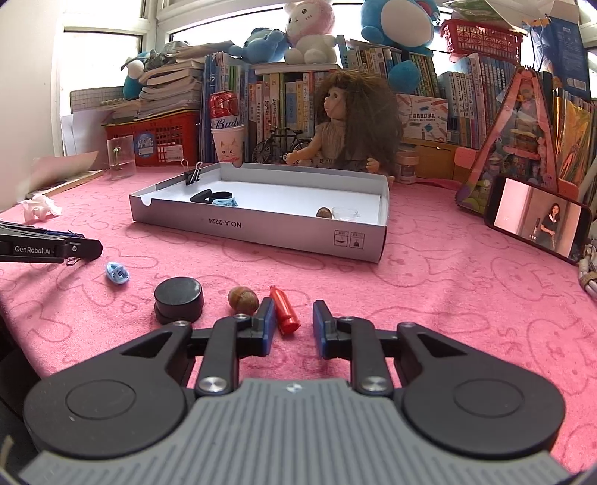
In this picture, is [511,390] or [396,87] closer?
[511,390]

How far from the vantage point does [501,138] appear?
12.01 inches

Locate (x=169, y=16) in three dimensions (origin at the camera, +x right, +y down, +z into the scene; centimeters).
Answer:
(-47.8, -84.6, 72.7)

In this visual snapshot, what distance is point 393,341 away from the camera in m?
0.086

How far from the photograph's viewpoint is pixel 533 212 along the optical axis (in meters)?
0.272

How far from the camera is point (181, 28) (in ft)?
2.499

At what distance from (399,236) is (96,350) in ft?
0.981

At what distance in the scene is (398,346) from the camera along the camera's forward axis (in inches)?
3.29

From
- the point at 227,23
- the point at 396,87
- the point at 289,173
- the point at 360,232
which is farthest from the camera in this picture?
the point at 227,23

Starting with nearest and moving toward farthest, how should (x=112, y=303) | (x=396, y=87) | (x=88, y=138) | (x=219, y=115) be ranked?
(x=112, y=303)
(x=396, y=87)
(x=219, y=115)
(x=88, y=138)

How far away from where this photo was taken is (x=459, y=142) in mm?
502

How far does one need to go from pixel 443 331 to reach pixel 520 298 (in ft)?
0.333

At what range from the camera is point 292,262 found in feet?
0.788

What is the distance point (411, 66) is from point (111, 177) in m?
0.752

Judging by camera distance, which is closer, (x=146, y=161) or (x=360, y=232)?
(x=360, y=232)

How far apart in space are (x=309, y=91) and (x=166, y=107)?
1.242 feet

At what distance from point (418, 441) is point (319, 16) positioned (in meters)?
0.791

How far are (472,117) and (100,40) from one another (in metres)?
1.146

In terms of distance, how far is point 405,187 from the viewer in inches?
19.52

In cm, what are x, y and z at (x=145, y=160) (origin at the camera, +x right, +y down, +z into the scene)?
(-44.5, -23.1, 72.3)

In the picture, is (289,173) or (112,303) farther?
(289,173)

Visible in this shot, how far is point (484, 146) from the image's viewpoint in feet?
1.063

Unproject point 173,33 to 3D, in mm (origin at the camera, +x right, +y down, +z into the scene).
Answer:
(-472, -793, 785)
